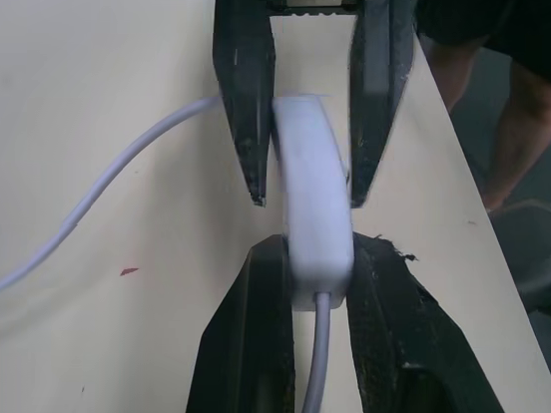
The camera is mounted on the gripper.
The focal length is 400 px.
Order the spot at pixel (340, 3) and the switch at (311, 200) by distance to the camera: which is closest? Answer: the switch at (311, 200)
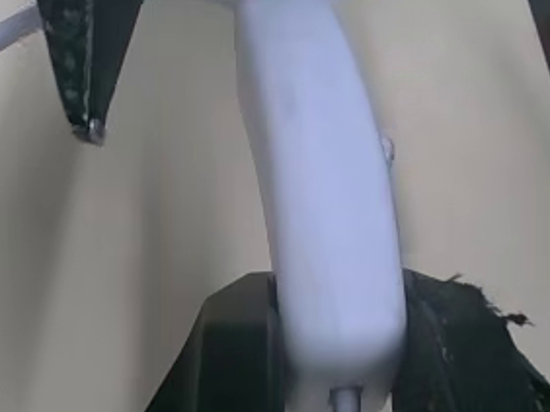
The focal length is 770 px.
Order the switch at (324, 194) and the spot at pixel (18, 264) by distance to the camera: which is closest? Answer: the switch at (324, 194)
